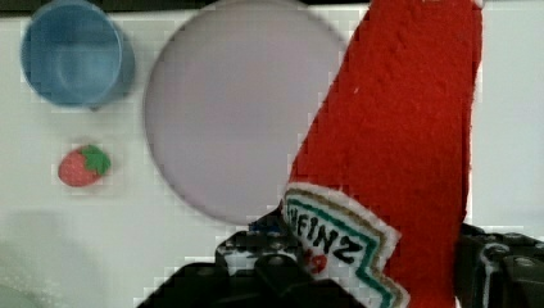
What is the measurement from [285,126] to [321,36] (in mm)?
104

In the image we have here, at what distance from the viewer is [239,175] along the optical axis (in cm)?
43.3

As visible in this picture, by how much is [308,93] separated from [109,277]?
297 millimetres

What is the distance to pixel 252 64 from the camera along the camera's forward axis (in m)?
0.429

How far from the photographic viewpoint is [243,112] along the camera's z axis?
0.433 m

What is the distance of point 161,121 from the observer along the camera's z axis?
0.426m

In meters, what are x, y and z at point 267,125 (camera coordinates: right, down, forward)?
(-0.012, -0.027, 0.431)

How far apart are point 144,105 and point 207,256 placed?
0.176 metres

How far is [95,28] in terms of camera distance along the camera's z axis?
1.407 ft

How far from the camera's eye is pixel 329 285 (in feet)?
0.289

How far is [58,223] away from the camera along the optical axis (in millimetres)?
433

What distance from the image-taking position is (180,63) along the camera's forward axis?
42.5 cm

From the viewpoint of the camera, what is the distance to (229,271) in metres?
0.104

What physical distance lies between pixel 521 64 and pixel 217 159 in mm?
352

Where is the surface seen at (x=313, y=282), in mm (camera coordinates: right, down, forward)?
(8, 30, 90)

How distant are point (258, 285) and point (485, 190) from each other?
0.406 m

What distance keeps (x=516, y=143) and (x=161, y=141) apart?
38.9 centimetres

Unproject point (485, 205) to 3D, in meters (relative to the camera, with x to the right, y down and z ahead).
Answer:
(0.228, 0.062, 0.437)
